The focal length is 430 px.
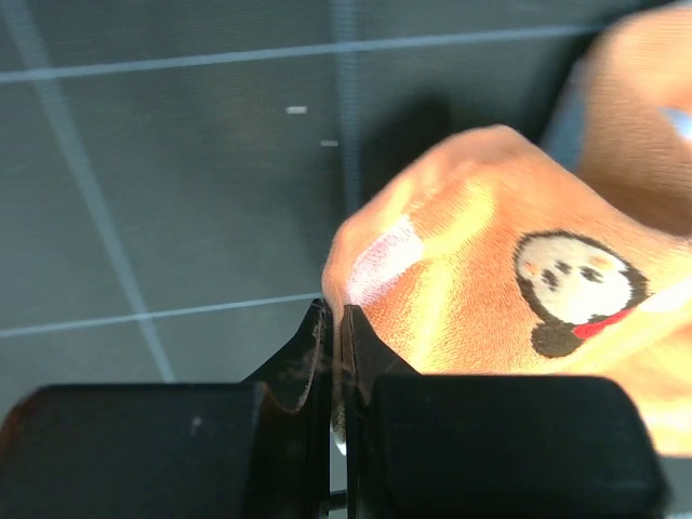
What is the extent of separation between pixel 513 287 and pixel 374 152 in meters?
0.075

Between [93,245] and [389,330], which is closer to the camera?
[389,330]

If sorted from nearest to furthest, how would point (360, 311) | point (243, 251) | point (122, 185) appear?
point (360, 311)
point (122, 185)
point (243, 251)

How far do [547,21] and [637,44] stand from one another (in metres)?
0.034

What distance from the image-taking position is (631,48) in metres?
0.153

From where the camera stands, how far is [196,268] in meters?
0.192

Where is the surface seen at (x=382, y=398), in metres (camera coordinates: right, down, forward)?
(0.003, 0.012, 0.037)

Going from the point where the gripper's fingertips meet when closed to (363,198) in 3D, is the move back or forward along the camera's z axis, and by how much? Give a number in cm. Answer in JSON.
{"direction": "forward", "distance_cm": 3.3}

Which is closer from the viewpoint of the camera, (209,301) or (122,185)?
(122,185)

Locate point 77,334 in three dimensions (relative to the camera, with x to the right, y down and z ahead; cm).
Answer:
(-13.1, 3.5, 20.4)

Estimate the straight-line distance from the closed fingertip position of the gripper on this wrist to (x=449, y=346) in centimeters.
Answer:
4.2

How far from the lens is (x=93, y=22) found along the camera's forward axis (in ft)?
0.451

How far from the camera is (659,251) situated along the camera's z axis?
126mm

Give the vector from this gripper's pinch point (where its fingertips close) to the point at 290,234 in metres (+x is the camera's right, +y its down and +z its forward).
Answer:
(-0.022, -0.030, 0.039)

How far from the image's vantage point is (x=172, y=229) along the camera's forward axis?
180 mm

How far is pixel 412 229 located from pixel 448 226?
0.038 feet

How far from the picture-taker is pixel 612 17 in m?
0.155

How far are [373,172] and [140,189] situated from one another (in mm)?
95

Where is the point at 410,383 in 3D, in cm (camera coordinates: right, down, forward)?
(0.5, 1.0, 3.5)

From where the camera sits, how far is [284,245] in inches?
7.52

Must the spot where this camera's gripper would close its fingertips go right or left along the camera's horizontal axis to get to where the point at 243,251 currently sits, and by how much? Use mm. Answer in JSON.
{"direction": "left", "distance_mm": 43}

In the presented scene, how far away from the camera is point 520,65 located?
160mm

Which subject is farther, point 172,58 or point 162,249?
point 162,249

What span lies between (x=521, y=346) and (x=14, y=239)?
20.5 cm

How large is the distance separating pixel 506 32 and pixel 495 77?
0.015 metres

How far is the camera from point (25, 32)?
0.137 m

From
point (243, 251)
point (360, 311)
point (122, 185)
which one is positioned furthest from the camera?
point (243, 251)
